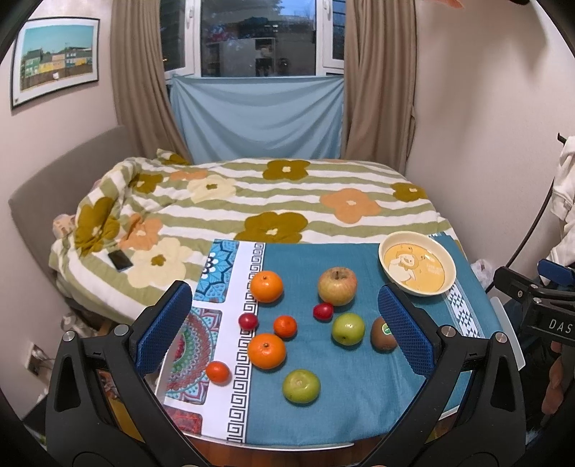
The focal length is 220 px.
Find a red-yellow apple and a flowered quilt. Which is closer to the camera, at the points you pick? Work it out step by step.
Red-yellow apple: at (337, 286), depth ≈ 35.3 cm
Flowered quilt: at (252, 201), depth ≈ 104.4 cm
Compare the depths: 35.3 < 104.4
Closer: red-yellow apple
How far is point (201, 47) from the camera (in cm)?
118.6
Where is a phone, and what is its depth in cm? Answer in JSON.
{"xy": [120, 259], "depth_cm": 69.7}
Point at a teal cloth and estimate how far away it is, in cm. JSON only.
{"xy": [338, 406], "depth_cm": 22.9}
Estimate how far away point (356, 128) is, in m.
1.429
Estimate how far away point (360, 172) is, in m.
1.268
